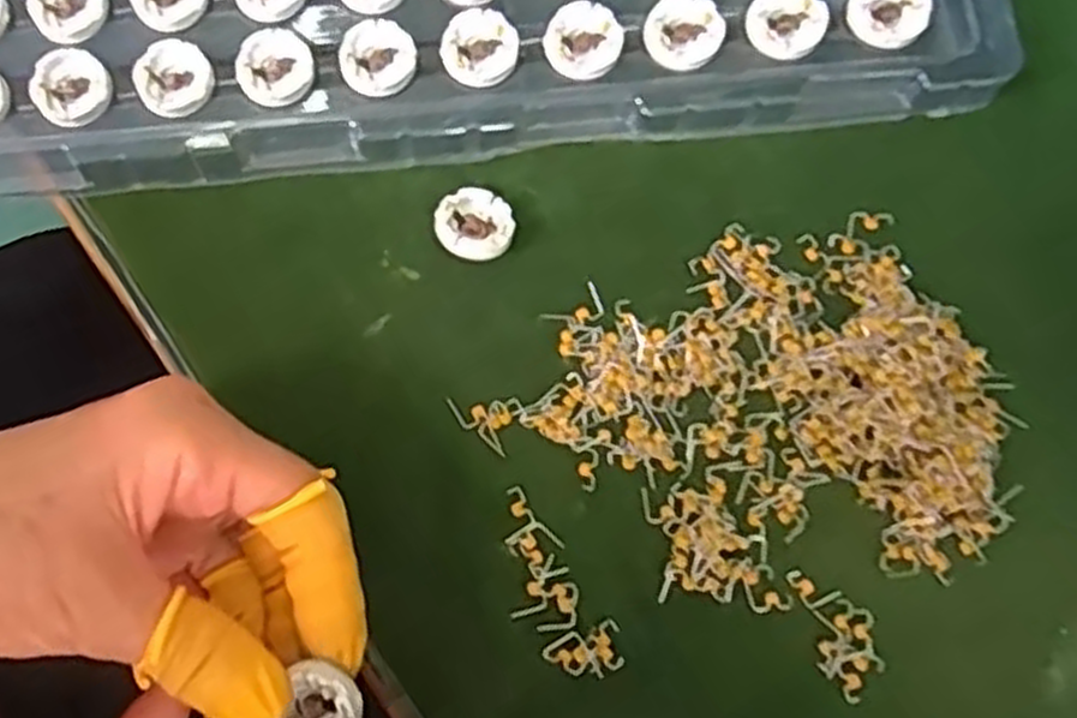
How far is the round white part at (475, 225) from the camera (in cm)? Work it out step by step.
Edges: (432, 224), (516, 224)
True span ~ 2.5 cm
Apparent span = 516 - 432 = 84 px
Focal length ~ 970 px
Depth = focal length * true span / apparent span = 970 * 2.5 / 84 = 28.9 cm
